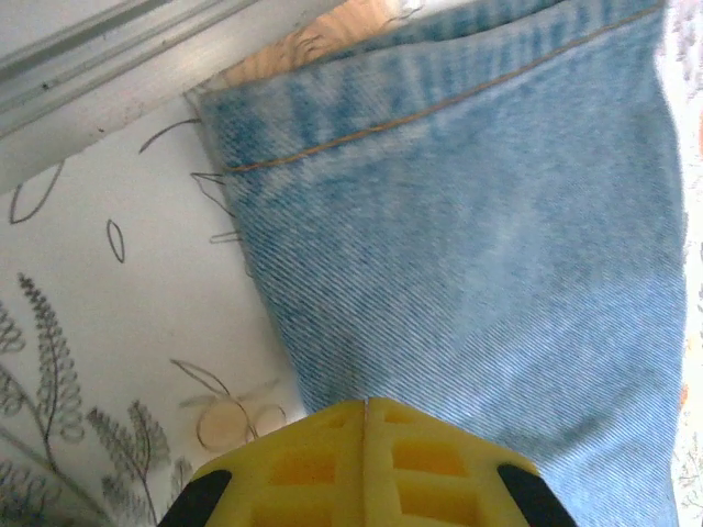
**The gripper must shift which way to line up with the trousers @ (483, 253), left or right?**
Right

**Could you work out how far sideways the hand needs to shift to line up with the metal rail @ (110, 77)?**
Left by 1.7 inches

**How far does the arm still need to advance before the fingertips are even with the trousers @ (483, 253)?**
1.7 inches

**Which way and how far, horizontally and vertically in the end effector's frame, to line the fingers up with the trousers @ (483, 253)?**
Right by 1.4 inches, up by 0.8 inches

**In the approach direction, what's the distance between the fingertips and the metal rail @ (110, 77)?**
0.3 inches

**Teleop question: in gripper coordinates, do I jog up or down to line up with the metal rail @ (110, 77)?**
Up

